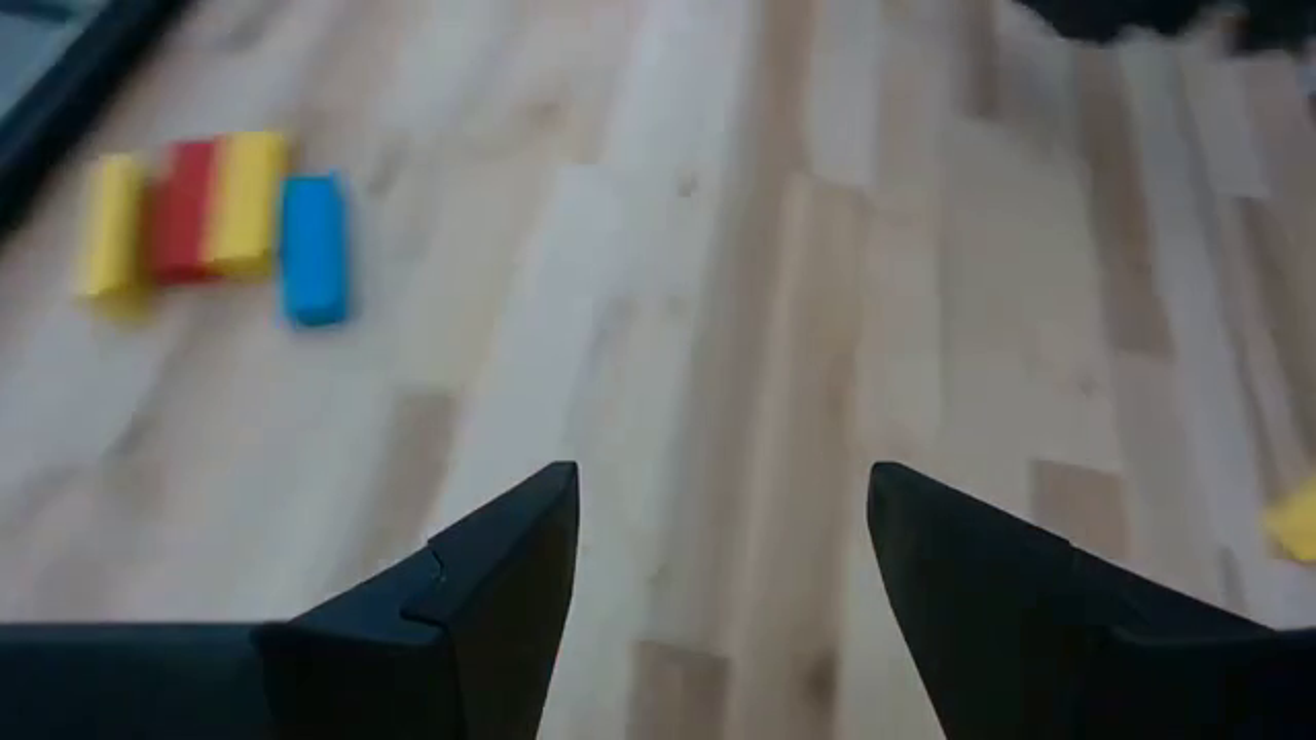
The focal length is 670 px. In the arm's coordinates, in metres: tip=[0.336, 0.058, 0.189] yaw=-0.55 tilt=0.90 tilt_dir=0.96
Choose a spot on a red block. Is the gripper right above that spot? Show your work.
Red block: at (179, 204)
Going straight down, the gripper lands at: (657, 661)
Offset right in the image ≈ -0.224 m
Offset up in the image ≈ 0.183 m
Image right, in the arm's axes = (cos(yaw), sin(yaw)) = (cos(-0.55), sin(-0.55)) = (0.853, -0.523)
Image up, in the arm's axes = (-sin(yaw), cos(yaw)) = (0.523, 0.853)
Move = offset right × image right + offset up × image up = -0.224 × (0.853, -0.523) + 0.183 × (0.523, 0.853) = (-0.095, 0.273) m
Target = tip + move = (0.336, 0.058) + (-0.095, 0.273) = (0.241, 0.331) m
Distance to move = √((-0.095)² + 0.273²) = 0.289 m
Lined up (within 0.02 m)? 0.289 ≥ 0.02, so no
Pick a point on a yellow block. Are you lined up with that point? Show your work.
Yellow block: at (253, 153)
Going straight down, the gripper lands at: (657, 661)
Offset right in the image ≈ -0.199 m
Offset up in the image ≈ 0.215 m
Image right, in the arm's axes = (cos(yaw), sin(yaw)) = (cos(-0.55), sin(-0.55)) = (0.853, -0.523)
Image up, in the arm's axes = (-sin(yaw), cos(yaw)) = (0.523, 0.853)
Move = offset right × image right + offset up × image up = -0.199 × (0.853, -0.523) + 0.215 × (0.523, 0.853) = (-0.057, 0.287) m
Target = tip + move = (0.336, 0.058) + (-0.057, 0.287) = (0.279, 0.345) m
Distance to move = √((-0.057)² + 0.287²) = 0.293 m
Lined up (within 0.02 m)? 0.293 ≥ 0.02, so no
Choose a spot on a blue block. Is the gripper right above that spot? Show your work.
Blue block: at (313, 249)
Going straight down, the gripper lands at: (657, 661)
Offset right in the image ≈ -0.160 m
Offset up in the image ≈ 0.165 m
Image right, in the arm's axes = (cos(yaw), sin(yaw)) = (cos(-0.55), sin(-0.55)) = (0.853, -0.523)
Image up, in the arm's axes = (-sin(yaw), cos(yaw)) = (0.523, 0.853)
Move = offset right × image right + offset up × image up = -0.160 × (0.853, -0.523) + 0.165 × (0.523, 0.853) = (-0.050, 0.224) m
Target = tip + move = (0.336, 0.058) + (-0.050, 0.224) = (0.286, 0.282) m
Distance to move = √((-0.050)² + 0.224²) = 0.230 m
Lined up (within 0.02 m)? 0.230 ≥ 0.02, so no
